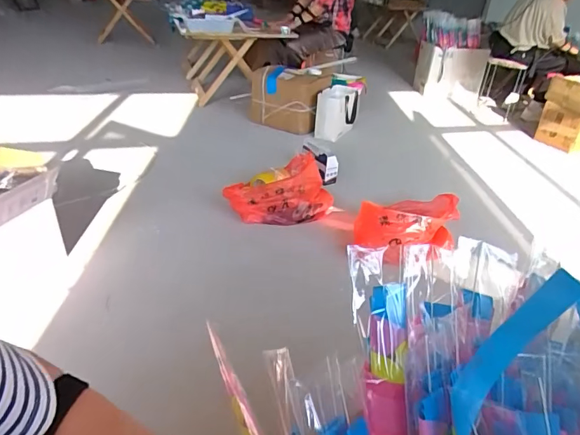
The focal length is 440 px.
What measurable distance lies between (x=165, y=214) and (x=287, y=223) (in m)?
0.494

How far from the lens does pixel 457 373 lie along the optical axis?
481mm

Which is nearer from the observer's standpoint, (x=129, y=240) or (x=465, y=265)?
(x=465, y=265)

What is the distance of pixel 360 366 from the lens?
510 mm

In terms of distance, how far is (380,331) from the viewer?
0.515 m

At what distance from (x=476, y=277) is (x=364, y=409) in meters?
0.222

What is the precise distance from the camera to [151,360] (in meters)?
1.249

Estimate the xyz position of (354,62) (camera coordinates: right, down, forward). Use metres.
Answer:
(0.409, -0.986, 2.784)

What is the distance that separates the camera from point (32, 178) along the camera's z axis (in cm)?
133.3

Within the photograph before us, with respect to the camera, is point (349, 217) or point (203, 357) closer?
point (203, 357)

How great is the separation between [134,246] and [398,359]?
1272 millimetres

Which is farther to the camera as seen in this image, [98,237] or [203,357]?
[98,237]

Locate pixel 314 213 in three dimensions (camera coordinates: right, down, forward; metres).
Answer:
(0.100, -0.015, 1.797)

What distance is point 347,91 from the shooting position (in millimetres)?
2511

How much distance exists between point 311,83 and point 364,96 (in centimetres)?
34.1

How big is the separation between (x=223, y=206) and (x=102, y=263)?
50.8cm

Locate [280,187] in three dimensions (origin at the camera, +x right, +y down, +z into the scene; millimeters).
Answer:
(-39, -126, 1815)

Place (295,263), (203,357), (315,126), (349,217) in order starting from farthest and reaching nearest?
(315,126) → (349,217) → (295,263) → (203,357)

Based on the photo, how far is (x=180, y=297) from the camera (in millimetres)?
1433

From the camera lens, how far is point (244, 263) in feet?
5.220

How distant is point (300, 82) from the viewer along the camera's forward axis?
2639mm

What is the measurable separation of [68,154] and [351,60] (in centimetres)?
174.8

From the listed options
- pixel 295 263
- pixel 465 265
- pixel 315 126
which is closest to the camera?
pixel 465 265
